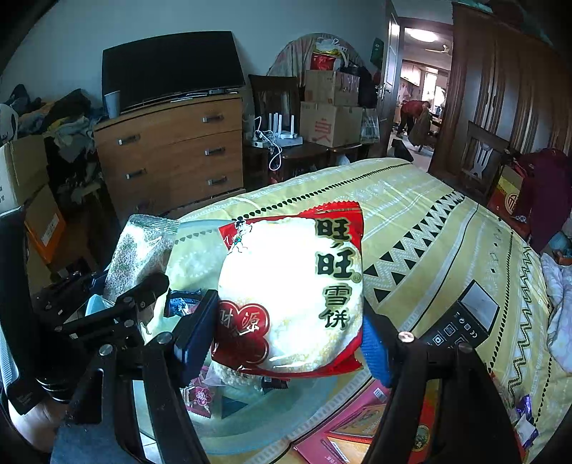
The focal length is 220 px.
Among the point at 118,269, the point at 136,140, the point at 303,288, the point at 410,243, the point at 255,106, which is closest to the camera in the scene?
the point at 303,288

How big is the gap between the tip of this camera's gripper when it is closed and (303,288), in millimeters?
30

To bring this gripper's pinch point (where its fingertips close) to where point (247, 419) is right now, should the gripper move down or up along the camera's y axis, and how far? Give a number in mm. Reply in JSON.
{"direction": "down", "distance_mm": 214}

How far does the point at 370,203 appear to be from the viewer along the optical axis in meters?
0.681

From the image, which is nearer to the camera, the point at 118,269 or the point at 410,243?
the point at 118,269

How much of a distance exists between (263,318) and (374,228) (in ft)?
1.803

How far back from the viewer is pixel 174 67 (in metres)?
0.798

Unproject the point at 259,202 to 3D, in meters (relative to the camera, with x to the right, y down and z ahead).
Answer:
(-0.076, -0.099, 0.624)

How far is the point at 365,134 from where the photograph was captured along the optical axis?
5.515ft

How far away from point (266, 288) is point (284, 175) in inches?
51.84

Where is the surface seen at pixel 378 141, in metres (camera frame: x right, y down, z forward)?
(0.885, -0.910, 1.801)

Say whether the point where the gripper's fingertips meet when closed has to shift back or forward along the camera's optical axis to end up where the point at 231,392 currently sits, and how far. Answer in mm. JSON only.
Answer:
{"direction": "forward", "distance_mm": 121}

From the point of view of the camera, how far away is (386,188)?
2.582 feet

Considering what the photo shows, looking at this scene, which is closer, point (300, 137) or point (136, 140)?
point (136, 140)

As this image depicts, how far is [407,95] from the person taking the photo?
3410mm

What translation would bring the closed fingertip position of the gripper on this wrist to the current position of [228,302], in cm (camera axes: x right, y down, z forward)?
(-3.0, -0.4, -2.4)

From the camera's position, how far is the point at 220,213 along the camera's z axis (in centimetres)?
57.4

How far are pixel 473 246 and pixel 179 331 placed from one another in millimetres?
856

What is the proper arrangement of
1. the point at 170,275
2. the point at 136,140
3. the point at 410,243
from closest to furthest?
the point at 170,275, the point at 410,243, the point at 136,140

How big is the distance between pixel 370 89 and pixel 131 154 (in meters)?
1.928

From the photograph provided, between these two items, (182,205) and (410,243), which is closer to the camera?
(410,243)

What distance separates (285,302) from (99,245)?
106.7cm

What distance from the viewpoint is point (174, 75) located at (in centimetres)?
81.3

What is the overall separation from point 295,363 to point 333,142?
1.568m

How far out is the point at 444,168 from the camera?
1.493 metres

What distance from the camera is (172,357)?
0.220 ft

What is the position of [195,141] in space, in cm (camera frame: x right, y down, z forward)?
(-44.3, -47.3, 94.0)
